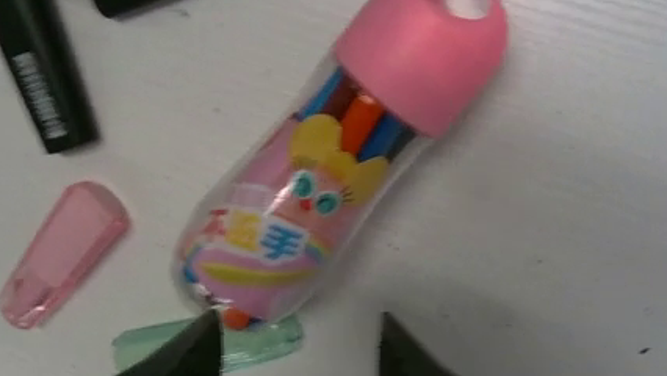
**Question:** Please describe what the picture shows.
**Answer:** The picture shows a clear, bottle-shaped container with a pink lid and a colourful cartoon design, filled with multicoloured sticks, lying on a pale surface near translucent pink and green pieces and some black objects.

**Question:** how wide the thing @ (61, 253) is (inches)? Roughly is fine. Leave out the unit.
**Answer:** 1

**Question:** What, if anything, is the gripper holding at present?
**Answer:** The gripper does not appear to be holding anything, as its dark fingers are apart with no object gripped between them.

